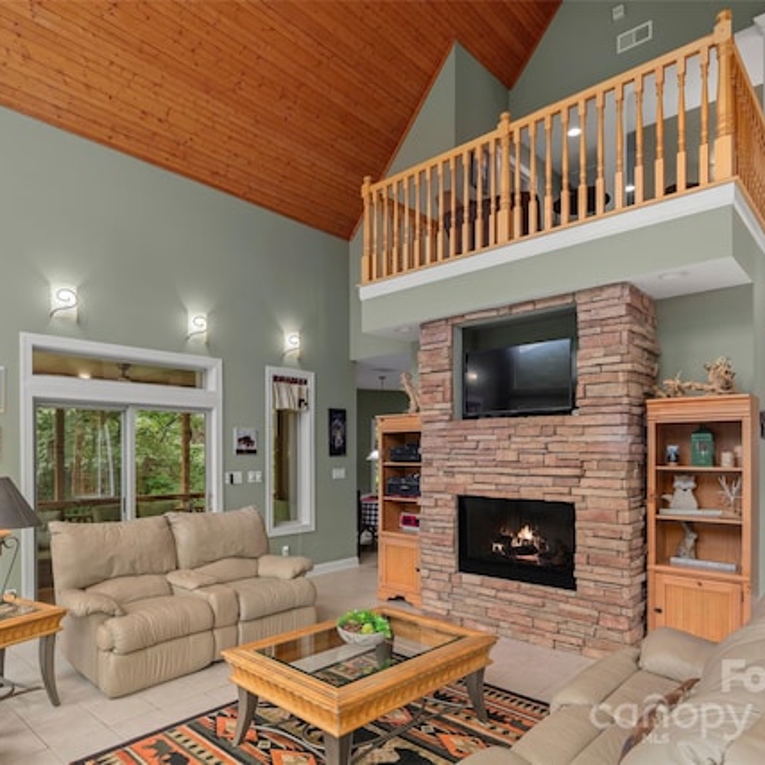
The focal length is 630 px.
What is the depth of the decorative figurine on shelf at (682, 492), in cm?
444.5
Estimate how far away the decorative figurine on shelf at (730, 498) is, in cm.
434.8
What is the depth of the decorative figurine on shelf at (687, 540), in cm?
446.9
